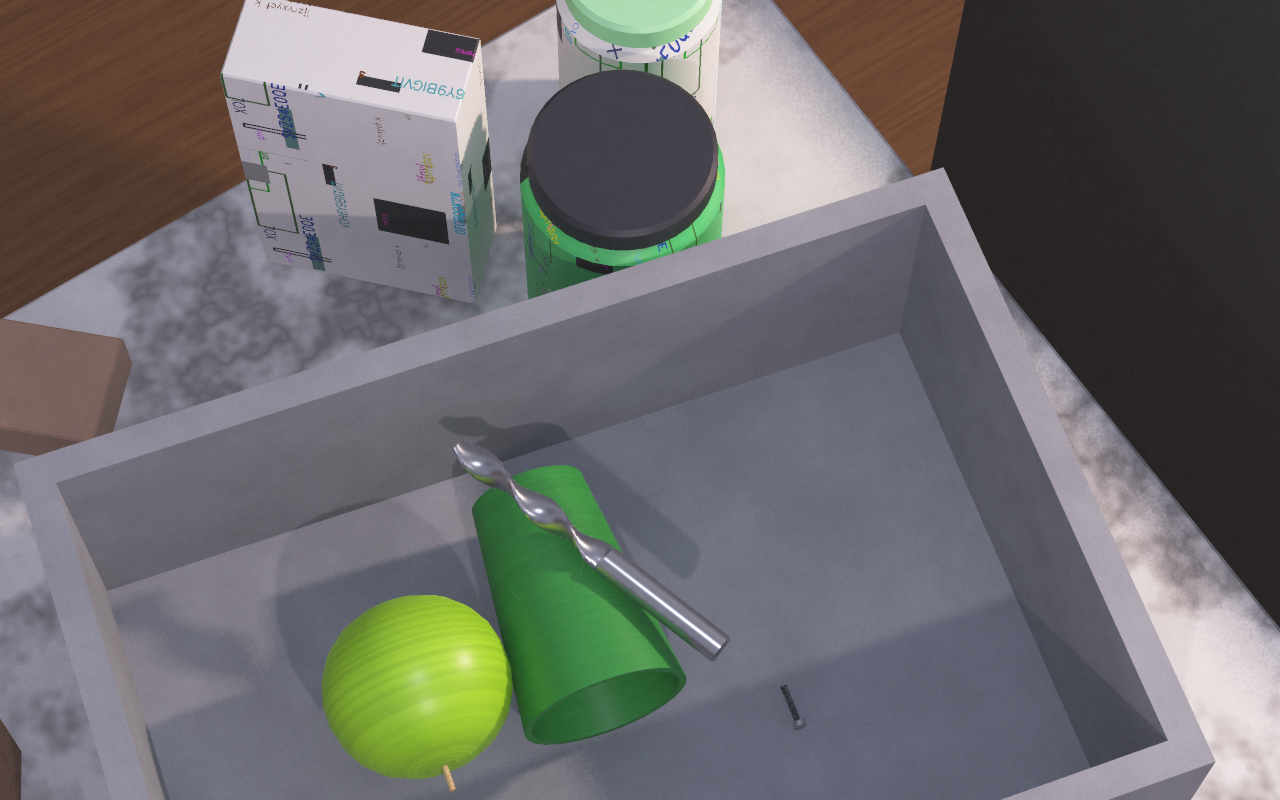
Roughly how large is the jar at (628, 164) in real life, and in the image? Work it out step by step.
True span ≈ 8.1 cm
Edges: (521, 199), (716, 137)
Apparent span = √((716 - 521)² + (199 - 137)²) = 205 px
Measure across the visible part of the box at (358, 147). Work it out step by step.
True span ≈ 11.4 cm
Edges: (232, 122), (491, 174)
Apparent span = √((491 - 232)² + (174 - 122)²) = 264 px
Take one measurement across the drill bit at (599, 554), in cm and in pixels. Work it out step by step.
True span ≈ 13.2 cm
Edges: (457, 445), (723, 650)
Apparent span = √((723 - 457)² + (650 - 445)²) = 336 px
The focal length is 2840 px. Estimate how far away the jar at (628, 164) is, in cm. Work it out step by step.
Depth = focal length × true span / apparent span = 2840 × 8.1 / 205 = 112.2 cm
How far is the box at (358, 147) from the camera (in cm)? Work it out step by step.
Depth = focal length × true span / apparent span = 2840 × 11.4 / 264 = 122.6 cm
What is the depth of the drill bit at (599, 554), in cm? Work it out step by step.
Depth = focal length × true span / apparent span = 2840 × 13.2 / 336 = 111.6 cm
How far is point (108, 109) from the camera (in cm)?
227.3
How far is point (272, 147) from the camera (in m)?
1.146
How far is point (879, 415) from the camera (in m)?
1.214
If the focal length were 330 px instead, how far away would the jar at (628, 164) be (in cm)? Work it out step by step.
Depth = focal length × true span / apparent span = 330 × 8.1 / 205 = 13.0 cm
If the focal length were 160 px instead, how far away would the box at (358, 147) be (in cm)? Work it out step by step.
Depth = focal length × true span / apparent span = 160 × 11.4 / 264 = 6.9 cm
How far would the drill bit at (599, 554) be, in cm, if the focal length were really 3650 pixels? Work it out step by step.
Depth = focal length × true span / apparent span = 3650 × 13.2 / 336 = 143.4 cm
